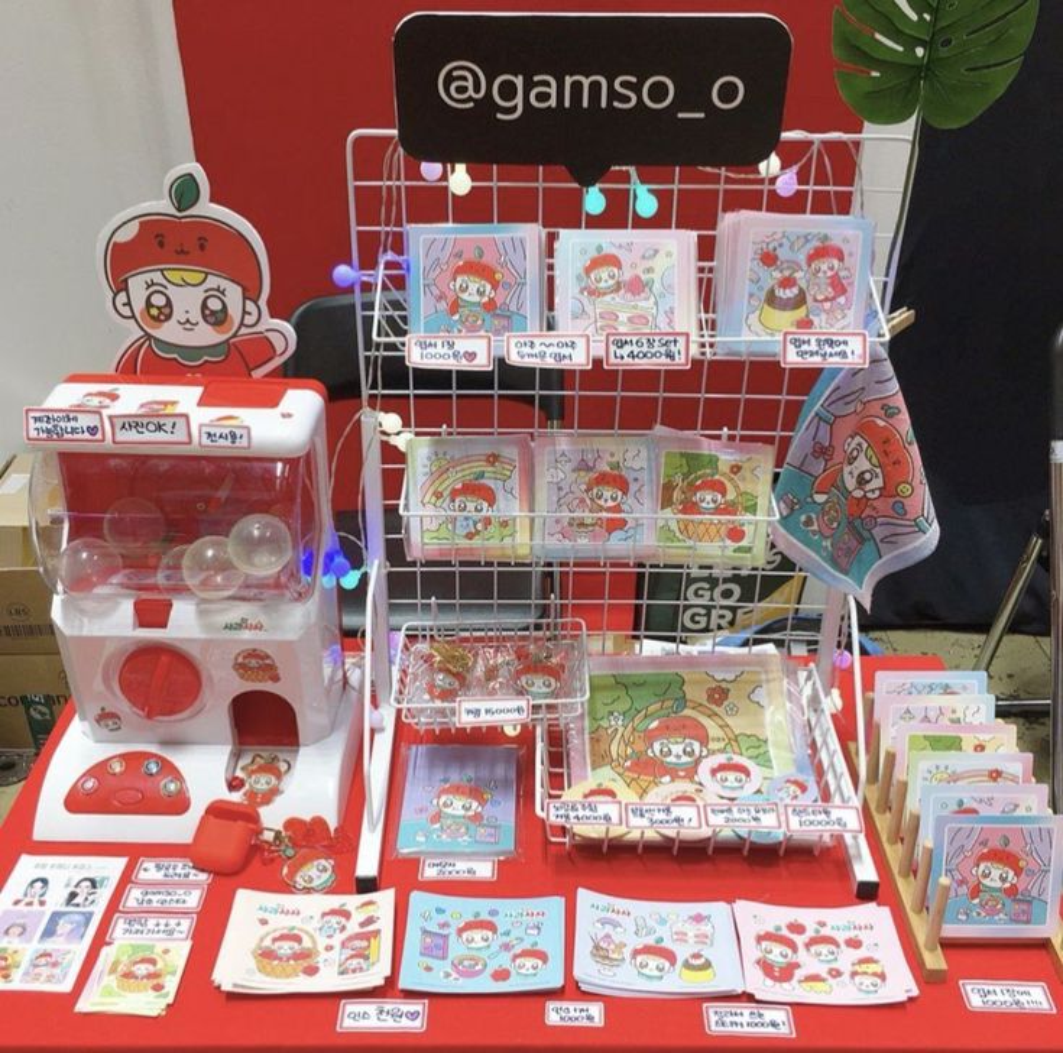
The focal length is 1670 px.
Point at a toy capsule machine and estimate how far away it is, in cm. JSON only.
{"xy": [190, 602], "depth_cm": 127.5}
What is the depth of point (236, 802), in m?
1.304
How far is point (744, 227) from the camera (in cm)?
122.2
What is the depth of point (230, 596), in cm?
127.1
